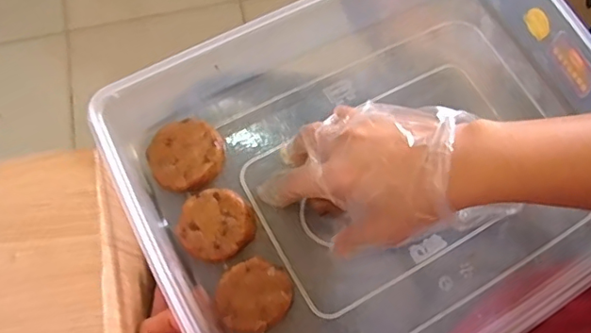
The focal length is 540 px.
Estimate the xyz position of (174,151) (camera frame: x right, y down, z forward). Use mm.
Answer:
(-86, -10, 424)

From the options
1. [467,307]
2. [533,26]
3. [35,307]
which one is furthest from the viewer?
[533,26]

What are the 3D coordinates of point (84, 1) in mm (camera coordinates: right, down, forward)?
(-471, -380, 1362)

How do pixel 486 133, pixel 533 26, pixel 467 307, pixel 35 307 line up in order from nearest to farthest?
pixel 486 133 → pixel 35 307 → pixel 467 307 → pixel 533 26

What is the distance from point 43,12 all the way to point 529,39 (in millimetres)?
1201

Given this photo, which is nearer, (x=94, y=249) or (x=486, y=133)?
(x=486, y=133)

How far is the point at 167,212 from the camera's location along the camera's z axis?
426 millimetres

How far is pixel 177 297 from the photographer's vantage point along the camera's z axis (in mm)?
353

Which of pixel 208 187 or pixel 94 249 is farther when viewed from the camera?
pixel 208 187

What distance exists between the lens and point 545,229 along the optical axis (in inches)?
16.21

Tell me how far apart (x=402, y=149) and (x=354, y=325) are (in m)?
0.148

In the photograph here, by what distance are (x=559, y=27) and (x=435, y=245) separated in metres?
0.209

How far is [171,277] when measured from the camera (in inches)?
14.07

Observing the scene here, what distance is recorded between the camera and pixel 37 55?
1306 mm

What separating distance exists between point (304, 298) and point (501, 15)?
1.023 feet

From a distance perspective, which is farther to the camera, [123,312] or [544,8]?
[544,8]

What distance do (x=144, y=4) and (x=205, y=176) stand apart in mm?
1049

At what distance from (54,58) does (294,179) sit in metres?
1.088

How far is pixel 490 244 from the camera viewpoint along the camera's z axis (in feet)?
1.397

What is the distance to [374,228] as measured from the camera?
0.340 m

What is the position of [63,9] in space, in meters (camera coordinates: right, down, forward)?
(-0.513, -0.356, 1.353)

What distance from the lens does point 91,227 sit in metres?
0.353

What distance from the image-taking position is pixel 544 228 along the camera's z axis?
412mm
